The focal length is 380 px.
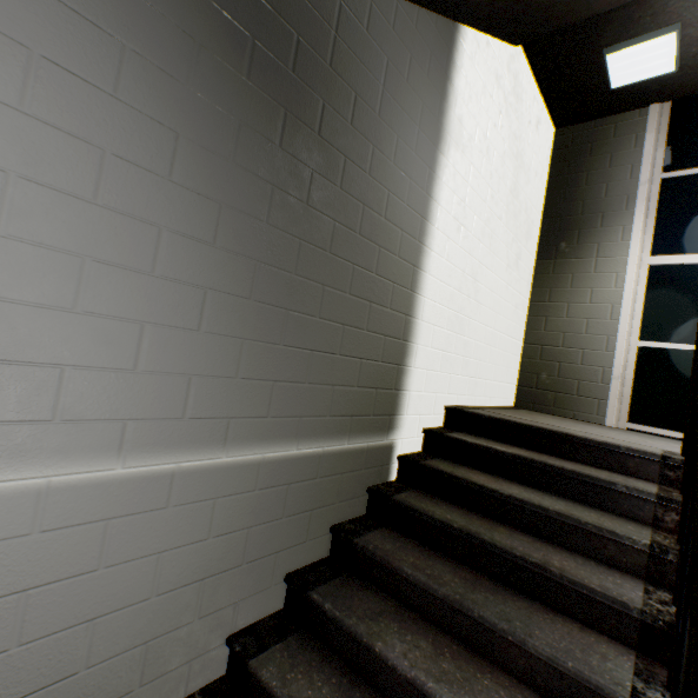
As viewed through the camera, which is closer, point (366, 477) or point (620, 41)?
point (366, 477)

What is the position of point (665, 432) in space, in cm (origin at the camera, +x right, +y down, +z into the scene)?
(306, 81, 374)

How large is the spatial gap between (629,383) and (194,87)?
4.51 m

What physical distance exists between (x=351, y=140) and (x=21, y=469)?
1911 mm

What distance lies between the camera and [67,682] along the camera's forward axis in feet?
3.95

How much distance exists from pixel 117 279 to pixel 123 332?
0.56 feet

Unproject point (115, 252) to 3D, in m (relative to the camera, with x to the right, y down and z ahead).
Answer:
(-0.74, -0.31, 1.17)

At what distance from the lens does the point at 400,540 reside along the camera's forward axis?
82.9 inches

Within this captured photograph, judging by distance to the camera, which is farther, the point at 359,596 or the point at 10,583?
the point at 359,596

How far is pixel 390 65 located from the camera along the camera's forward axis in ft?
6.87

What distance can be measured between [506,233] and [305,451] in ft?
9.94

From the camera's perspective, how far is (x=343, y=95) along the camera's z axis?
1.85 metres

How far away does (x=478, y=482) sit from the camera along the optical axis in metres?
2.26

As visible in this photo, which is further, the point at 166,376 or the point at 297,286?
the point at 297,286

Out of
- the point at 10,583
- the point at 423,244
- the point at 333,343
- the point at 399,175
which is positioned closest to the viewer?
the point at 10,583

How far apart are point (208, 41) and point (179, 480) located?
1606 millimetres

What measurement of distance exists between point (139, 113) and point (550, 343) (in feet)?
14.3

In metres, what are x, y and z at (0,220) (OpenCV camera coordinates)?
(-0.91, -0.34, 0.96)

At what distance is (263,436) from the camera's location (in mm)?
1702

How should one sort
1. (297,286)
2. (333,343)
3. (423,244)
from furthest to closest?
(423,244) → (333,343) → (297,286)

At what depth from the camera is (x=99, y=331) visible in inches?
45.6

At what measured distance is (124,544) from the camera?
1290 millimetres

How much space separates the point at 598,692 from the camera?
4.43ft
